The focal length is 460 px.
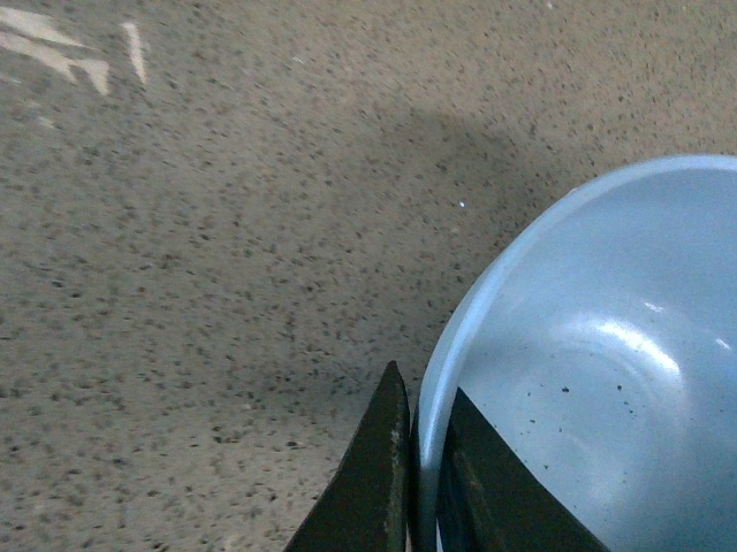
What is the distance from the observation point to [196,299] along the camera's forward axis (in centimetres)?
14.8

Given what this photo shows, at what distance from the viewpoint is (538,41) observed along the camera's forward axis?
213 millimetres

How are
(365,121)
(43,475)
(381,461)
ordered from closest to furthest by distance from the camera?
(381,461) → (43,475) → (365,121)

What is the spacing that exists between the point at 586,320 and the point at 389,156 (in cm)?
9.3

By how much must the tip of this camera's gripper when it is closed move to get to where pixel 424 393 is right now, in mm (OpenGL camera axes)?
(1, 1, 19)

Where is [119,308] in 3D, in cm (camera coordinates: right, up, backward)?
(-7.7, -0.8, -14.2)

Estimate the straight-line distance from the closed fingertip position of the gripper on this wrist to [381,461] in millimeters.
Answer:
34

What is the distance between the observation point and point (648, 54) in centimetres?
22.9

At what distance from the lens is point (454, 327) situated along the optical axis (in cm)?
8.1

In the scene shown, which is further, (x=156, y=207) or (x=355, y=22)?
(x=355, y=22)

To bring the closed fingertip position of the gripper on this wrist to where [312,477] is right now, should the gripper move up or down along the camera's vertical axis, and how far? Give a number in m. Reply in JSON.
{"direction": "down", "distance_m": 0.040}

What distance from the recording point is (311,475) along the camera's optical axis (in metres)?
0.14

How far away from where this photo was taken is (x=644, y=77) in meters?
0.23

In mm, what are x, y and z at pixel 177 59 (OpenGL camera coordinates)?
(-70, 82, -167)

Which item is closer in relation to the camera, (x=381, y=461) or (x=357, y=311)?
(x=381, y=461)

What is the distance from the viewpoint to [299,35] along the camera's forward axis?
0.18 meters

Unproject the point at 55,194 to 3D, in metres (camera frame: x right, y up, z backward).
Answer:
(-0.100, 0.028, -0.145)

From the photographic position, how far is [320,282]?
0.16 metres

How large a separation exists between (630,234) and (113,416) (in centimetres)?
15.4

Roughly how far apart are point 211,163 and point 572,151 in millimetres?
152

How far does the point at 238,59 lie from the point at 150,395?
0.12 meters

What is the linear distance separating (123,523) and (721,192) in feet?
0.57

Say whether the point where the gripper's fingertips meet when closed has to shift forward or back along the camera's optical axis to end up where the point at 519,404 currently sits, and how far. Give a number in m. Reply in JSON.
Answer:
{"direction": "forward", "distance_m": 0.031}

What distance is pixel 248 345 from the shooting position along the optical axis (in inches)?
5.85

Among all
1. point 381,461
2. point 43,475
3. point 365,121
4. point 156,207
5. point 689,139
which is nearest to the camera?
point 381,461

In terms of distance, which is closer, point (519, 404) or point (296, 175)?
point (519, 404)

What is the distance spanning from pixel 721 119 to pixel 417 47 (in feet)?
0.53
